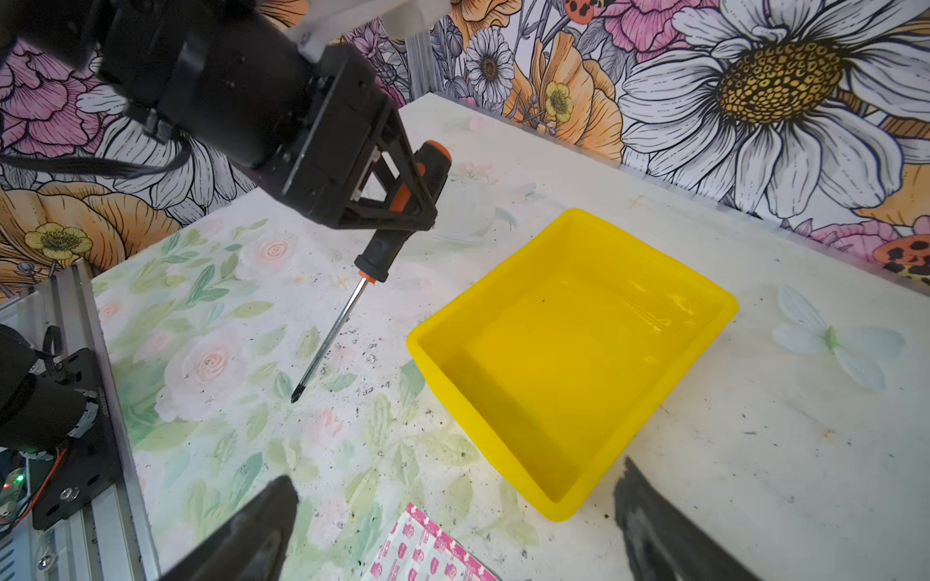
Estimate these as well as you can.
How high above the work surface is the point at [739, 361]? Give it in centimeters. Approx. 0 cm.
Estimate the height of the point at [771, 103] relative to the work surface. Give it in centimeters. Approx. 11 cm.
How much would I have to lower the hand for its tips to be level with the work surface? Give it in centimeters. Approx. 22 cm.
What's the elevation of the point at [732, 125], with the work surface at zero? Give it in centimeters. Approx. 8 cm.
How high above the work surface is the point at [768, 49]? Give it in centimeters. Approx. 15 cm.
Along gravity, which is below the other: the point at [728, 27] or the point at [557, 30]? The point at [557, 30].
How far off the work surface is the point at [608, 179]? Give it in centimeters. Approx. 0 cm.
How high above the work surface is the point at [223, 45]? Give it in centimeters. Approx. 29 cm.
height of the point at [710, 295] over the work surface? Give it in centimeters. Approx. 7 cm.
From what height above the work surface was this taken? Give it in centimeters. Approx. 32 cm.
